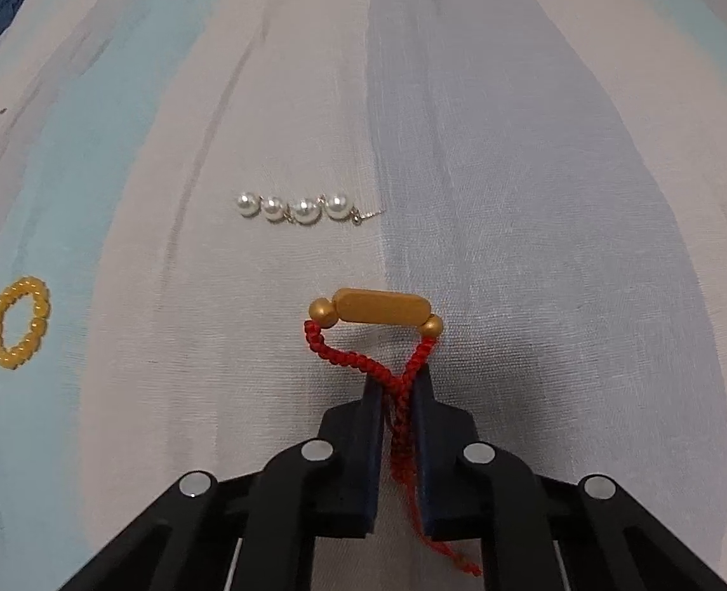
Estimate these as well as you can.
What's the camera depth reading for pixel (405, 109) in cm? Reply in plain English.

Somewhere near 18.5 cm.

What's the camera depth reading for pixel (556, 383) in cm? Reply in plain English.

Somewhere near 12.9 cm.

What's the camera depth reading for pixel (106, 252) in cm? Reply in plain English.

Somewhere near 17.4 cm.

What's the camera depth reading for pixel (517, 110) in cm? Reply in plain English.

Somewhere near 17.9 cm.

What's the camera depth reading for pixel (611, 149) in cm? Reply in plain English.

Somewhere near 16.4 cm.

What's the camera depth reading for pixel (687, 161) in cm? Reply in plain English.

Somewhere near 15.7 cm.

